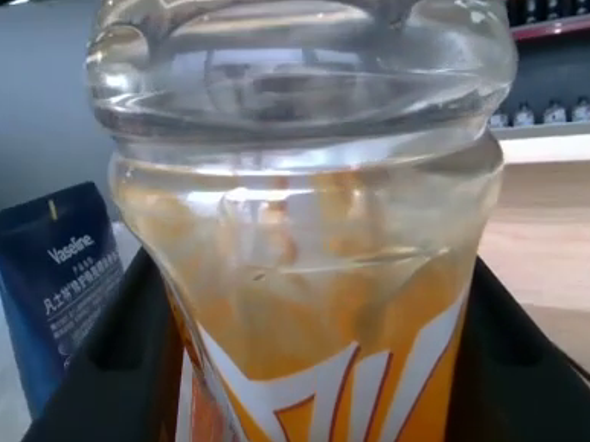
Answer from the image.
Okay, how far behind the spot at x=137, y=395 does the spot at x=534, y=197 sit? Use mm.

approx. 414 mm

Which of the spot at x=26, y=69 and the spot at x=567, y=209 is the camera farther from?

the spot at x=26, y=69

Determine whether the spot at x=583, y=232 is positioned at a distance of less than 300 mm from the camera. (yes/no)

no

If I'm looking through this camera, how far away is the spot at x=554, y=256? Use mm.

approx. 493 mm

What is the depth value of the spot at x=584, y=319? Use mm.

approx. 480 mm

